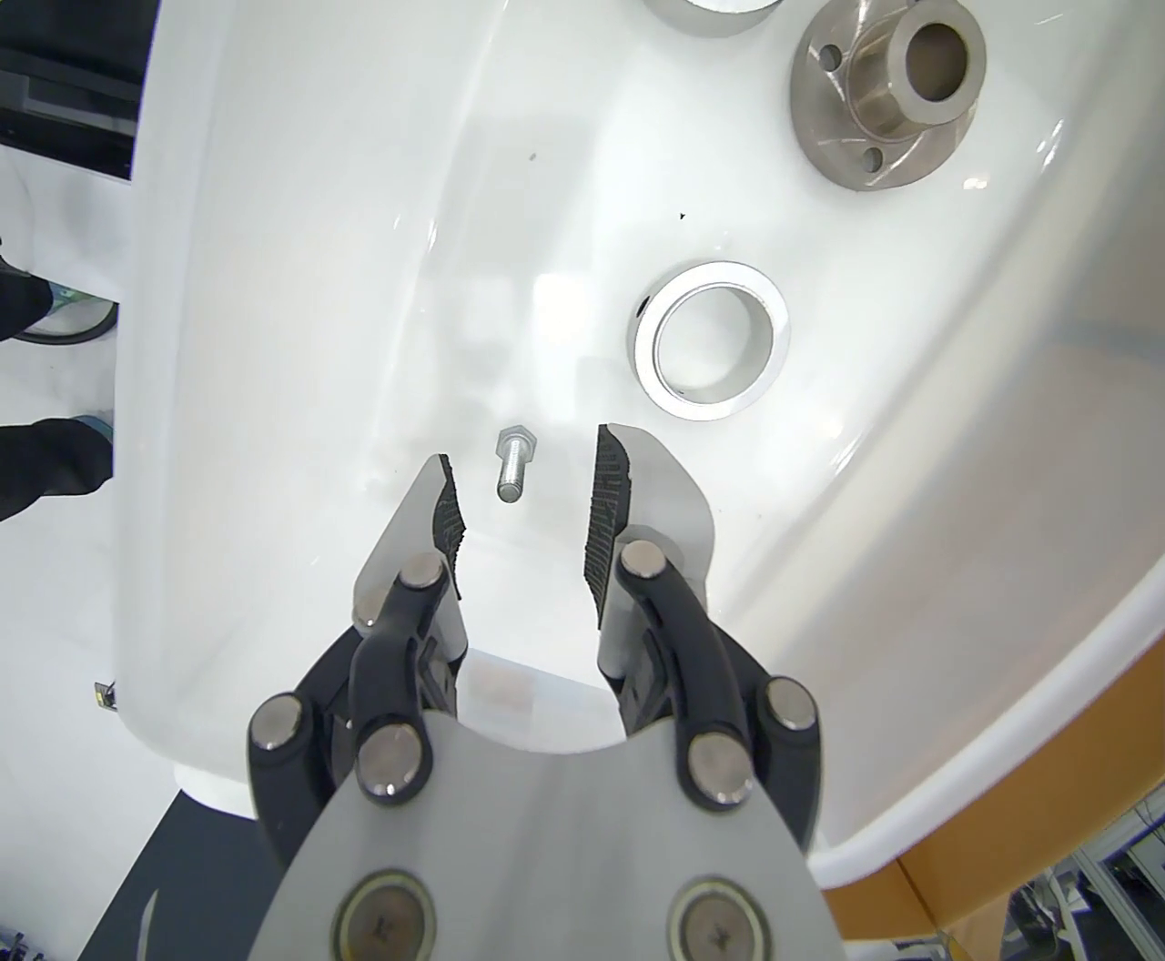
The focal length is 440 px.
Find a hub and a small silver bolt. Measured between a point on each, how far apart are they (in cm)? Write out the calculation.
Hub: pixel (886, 100), depth ≈ 9.9 cm
Small silver bolt: pixel (514, 461), depth ≈ 15.0 cm
Gap in the image plane ≈ 13.3 cm
Depth gap = 15.0 - 9.9 = 5.1 cm
Distance = √(gap in the image plane² + depth gap²) = √(13.3² + 5.1²) = 14.2 cm
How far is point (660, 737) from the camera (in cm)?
6.0
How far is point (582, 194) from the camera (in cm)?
12.9
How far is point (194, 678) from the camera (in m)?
0.094
